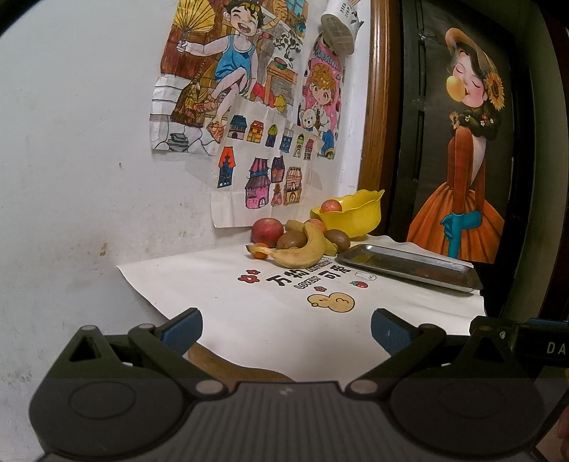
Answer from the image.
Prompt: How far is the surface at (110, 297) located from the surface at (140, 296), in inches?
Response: Around 2.1 in.

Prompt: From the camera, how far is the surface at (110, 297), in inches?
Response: Around 13.1 in.

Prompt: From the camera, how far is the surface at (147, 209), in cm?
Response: Around 36.0 cm.

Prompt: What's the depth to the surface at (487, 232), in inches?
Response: Around 41.1 in.

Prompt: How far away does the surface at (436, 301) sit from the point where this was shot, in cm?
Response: Around 37.8 cm.

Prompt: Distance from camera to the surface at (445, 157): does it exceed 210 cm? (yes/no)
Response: No.

